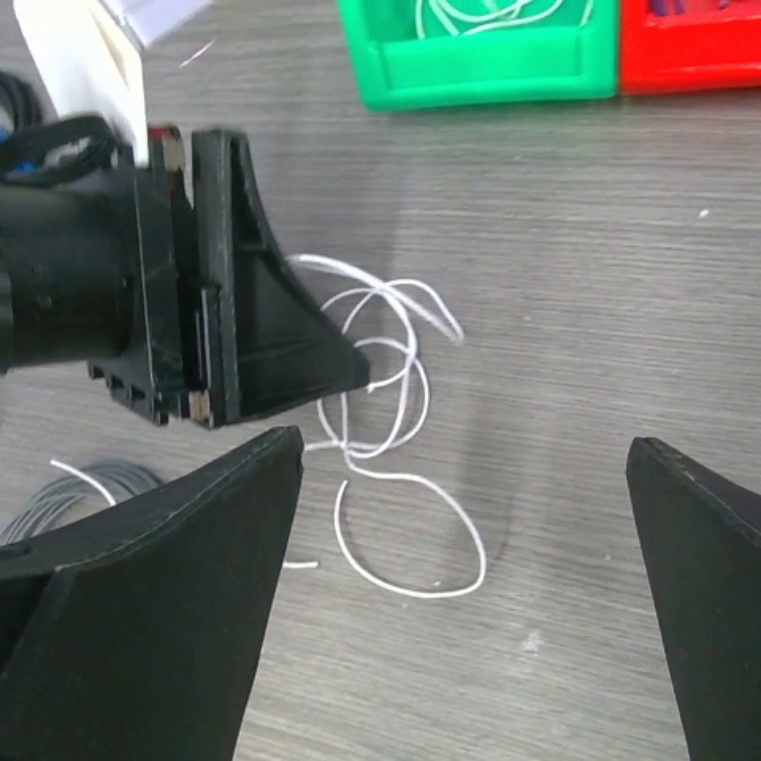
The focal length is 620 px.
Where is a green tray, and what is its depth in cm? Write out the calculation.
Location: (554, 59)
Edges: (351, 54), (617, 54)
Span in pixels = 617 - 351 = 266 px
Actual span ≈ 11.9 cm
Depth = focal length * actual span / span in pixels = 620 * 11.9 / 266 = 27.7 cm
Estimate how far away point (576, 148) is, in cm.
29.7
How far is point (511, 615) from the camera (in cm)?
26.6
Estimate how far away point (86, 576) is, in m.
0.07
